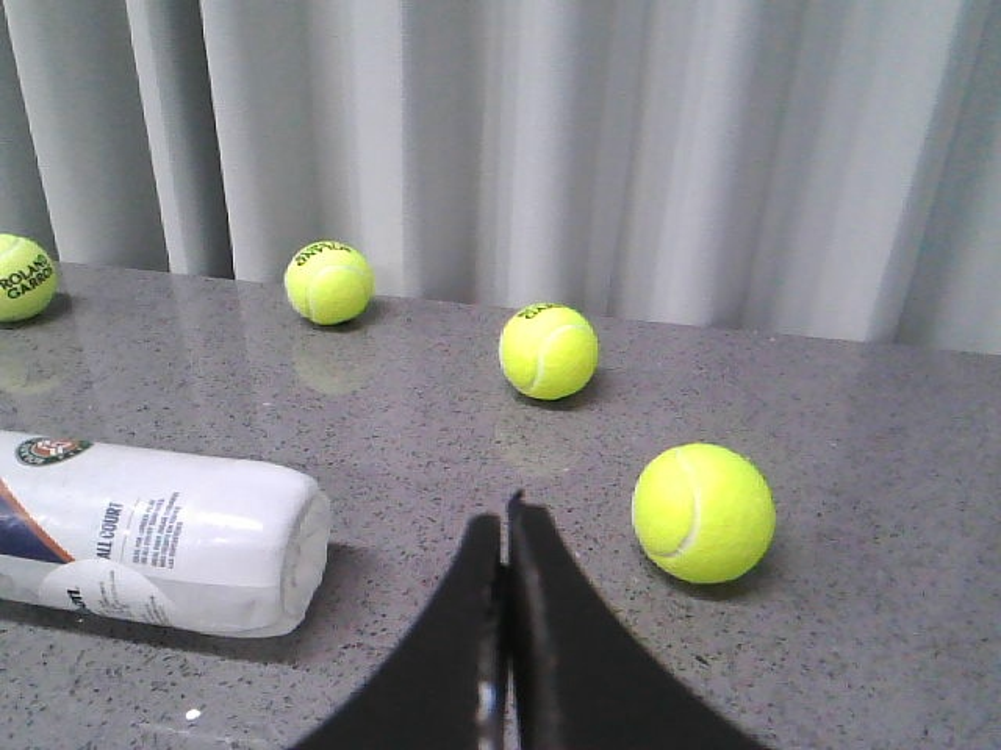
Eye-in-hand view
From the image, the width of the tennis ball near x=704, y=511 is estimated at 0.066 m.
